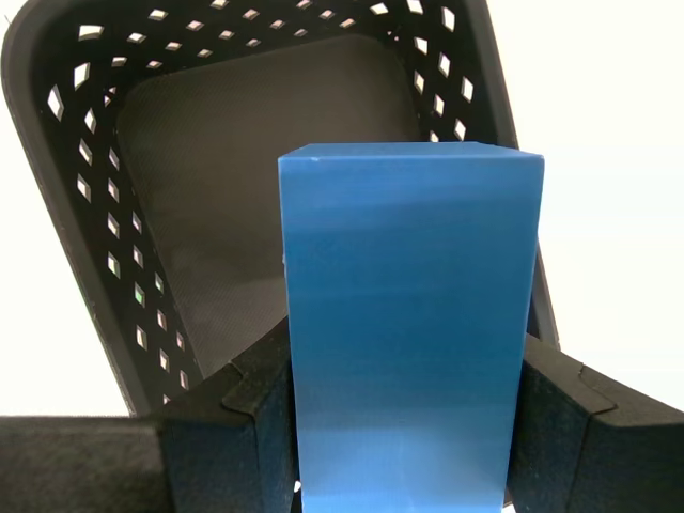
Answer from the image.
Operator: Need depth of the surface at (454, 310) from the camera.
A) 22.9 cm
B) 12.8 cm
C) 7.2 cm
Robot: C)
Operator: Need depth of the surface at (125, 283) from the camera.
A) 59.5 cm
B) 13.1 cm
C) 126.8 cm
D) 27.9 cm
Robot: B)
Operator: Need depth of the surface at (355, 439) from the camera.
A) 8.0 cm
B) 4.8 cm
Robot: A)
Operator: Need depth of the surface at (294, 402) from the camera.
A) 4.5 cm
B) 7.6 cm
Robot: B)
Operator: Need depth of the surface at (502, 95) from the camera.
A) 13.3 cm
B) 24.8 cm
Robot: A)
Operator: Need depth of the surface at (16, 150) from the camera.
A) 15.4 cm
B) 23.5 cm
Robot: A)
